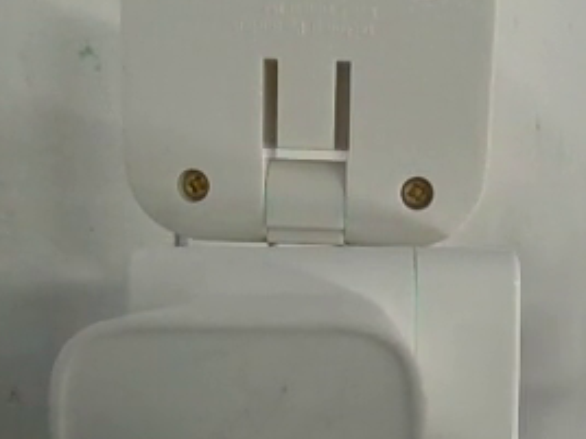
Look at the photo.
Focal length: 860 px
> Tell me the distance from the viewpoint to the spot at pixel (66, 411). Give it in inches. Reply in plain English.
Seen from the camera, the spot at pixel (66, 411) lies at a depth of 3.2 inches.
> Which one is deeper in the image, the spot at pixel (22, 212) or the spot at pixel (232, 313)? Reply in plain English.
Of the spot at pixel (232, 313) and the spot at pixel (22, 212), the one sitting further away is the spot at pixel (22, 212).
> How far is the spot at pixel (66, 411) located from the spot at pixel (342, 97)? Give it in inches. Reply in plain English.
A string stretched from the spot at pixel (66, 411) to the spot at pixel (342, 97) would measure 3.1 inches.
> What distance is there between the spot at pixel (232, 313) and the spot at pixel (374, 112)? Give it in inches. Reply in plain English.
The actual distance between the spot at pixel (232, 313) and the spot at pixel (374, 112) is close to 2.6 inches.
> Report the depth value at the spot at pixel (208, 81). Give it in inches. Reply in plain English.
From where the picture was taken, the spot at pixel (208, 81) is about 5.7 inches away.
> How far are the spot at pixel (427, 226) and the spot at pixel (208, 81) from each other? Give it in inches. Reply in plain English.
The spot at pixel (427, 226) and the spot at pixel (208, 81) are 1.7 inches apart.
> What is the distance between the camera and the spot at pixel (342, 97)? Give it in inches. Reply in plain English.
In this image, the depth of the spot at pixel (342, 97) is roughly 5.6 inches.
